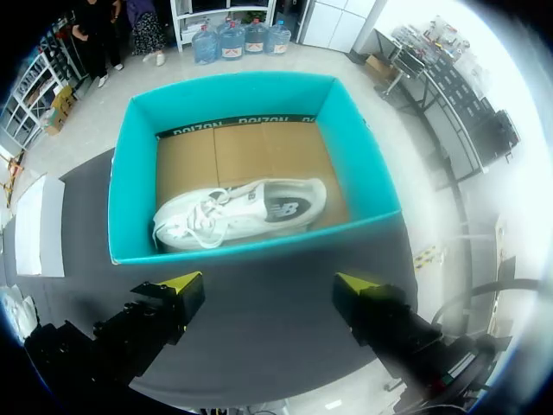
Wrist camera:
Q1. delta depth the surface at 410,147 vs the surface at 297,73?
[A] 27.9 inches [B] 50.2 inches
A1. [B] 50.2 inches

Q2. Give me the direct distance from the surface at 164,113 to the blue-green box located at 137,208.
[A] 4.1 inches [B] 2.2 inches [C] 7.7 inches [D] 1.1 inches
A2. [C] 7.7 inches

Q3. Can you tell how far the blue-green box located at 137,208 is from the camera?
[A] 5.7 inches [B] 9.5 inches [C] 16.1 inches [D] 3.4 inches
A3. [B] 9.5 inches

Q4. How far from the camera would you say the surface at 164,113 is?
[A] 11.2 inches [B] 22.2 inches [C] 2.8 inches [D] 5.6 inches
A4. [A] 11.2 inches

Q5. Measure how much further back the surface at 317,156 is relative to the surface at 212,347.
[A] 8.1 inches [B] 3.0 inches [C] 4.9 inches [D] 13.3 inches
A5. [C] 4.9 inches

